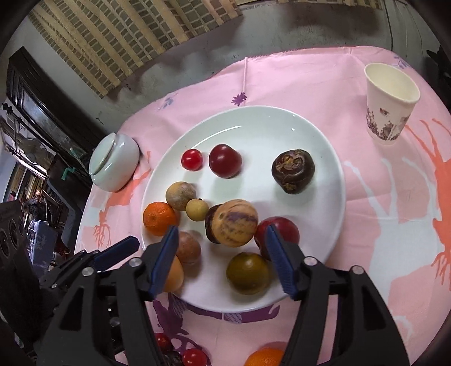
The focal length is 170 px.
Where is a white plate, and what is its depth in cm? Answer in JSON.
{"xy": [282, 124], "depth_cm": 20.3}
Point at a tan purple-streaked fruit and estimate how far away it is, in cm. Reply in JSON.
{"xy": [234, 222], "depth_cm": 13.3}
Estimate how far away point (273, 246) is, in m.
0.100
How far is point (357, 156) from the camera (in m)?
0.157
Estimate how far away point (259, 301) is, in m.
0.120
